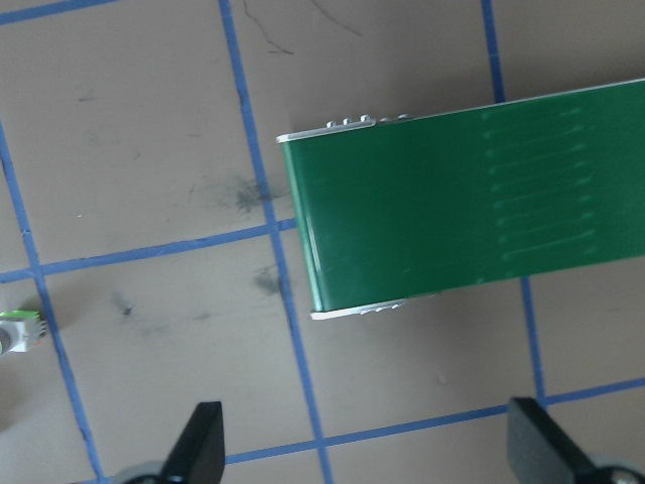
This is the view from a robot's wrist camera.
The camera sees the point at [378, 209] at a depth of 0.40 meters.
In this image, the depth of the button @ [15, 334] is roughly 0.44 meters.
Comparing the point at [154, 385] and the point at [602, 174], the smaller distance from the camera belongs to the point at [602, 174].
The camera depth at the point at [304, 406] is 0.49 meters.
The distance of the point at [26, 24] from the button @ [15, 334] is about 0.29 meters.
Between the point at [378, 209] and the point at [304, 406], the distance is 0.24 meters.
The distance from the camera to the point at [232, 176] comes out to 0.46 meters.
